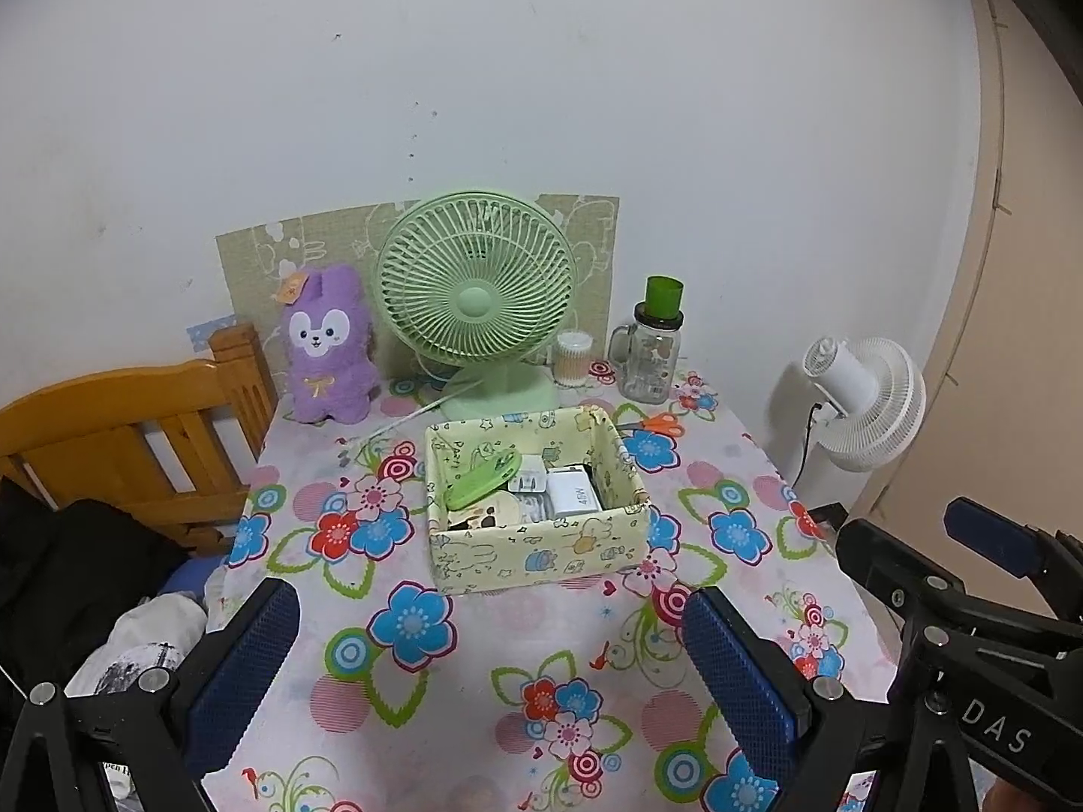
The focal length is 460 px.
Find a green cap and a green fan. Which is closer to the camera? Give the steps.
Green cap: at (663, 293), depth ≈ 55.5 cm
Green fan: at (476, 270), depth ≈ 42.6 cm
Compare the depths: 42.6 < 55.5
Closer to the camera: green fan
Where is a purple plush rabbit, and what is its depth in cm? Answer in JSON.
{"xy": [326, 320], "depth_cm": 57.9}
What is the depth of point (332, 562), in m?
0.464
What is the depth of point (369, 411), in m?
0.667
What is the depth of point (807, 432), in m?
0.755
